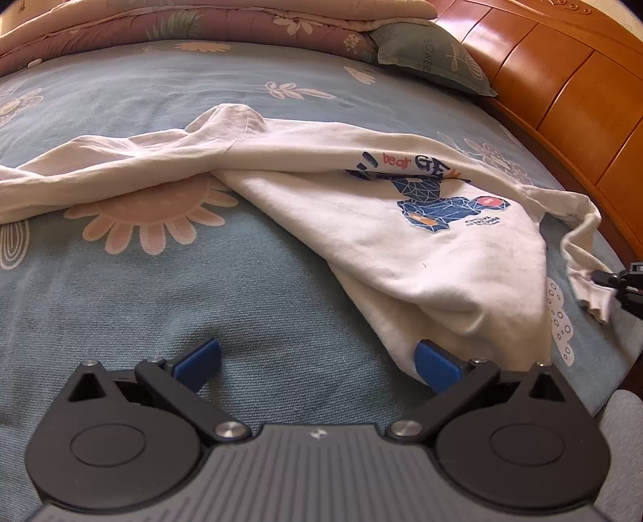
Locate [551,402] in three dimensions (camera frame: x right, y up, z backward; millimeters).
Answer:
(62, -35, -56)

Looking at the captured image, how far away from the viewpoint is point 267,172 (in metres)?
0.234

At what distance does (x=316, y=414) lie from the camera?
5.52 inches

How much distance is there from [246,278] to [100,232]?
11.5 cm

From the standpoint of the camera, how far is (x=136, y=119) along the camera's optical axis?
10.78 inches

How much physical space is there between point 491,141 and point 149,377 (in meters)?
0.749

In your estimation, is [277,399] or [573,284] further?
[573,284]

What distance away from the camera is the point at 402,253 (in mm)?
180

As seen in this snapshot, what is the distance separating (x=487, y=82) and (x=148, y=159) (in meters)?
1.069

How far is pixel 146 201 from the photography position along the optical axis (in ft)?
0.643

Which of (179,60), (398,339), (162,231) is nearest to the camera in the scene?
(398,339)

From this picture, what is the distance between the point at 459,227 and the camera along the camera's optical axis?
0.196 metres

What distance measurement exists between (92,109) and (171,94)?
0.118m

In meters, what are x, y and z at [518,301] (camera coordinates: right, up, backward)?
(0.107, -0.016, -0.134)

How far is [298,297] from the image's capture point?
179 mm

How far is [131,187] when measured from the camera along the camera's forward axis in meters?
0.190

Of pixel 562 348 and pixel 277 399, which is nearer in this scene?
pixel 277 399

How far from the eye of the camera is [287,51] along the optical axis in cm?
63.2

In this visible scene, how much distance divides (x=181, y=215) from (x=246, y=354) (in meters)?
0.114

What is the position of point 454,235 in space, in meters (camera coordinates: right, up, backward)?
(0.092, 0.024, -0.187)

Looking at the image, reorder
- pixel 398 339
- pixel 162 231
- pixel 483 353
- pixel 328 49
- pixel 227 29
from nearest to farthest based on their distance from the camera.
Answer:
pixel 483 353
pixel 398 339
pixel 162 231
pixel 227 29
pixel 328 49

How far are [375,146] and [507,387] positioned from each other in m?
0.263
